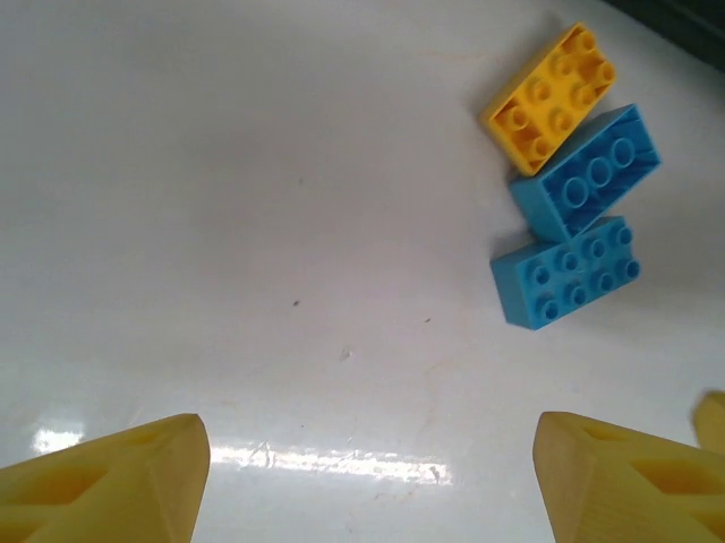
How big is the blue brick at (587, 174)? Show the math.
Physical span ≈ 6.7 cm
Edge pixels: (529, 223), (645, 126)
Span in the image = √((645 - 529)² + (223 - 126)²) = 151 px
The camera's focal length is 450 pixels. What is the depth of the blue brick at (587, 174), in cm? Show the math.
Depth = focal length · physical span / span in the image = 450 · 6.7 / 151 = 20.0 cm
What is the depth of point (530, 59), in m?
0.202
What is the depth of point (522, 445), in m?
0.218
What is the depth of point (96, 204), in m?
0.152
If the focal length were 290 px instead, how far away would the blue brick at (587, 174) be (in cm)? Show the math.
Depth = focal length · physical span / span in the image = 290 · 6.7 / 151 = 12.9 cm
